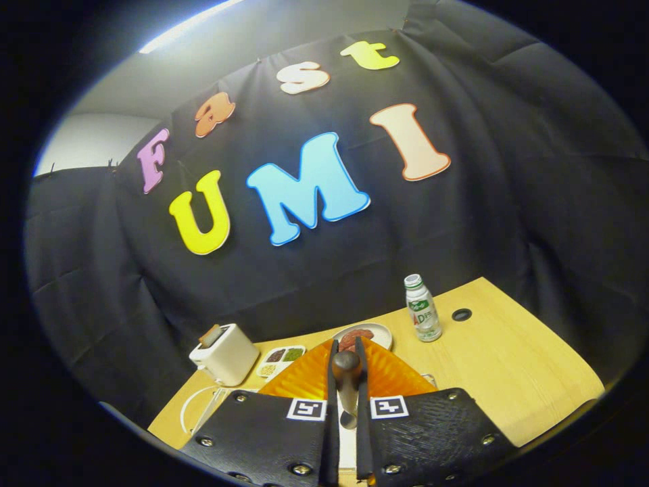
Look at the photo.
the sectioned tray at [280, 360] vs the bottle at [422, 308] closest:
bottle
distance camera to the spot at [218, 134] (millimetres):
685
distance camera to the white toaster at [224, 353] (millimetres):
545
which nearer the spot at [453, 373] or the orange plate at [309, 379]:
orange plate at [309, 379]
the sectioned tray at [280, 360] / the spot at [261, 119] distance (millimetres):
913
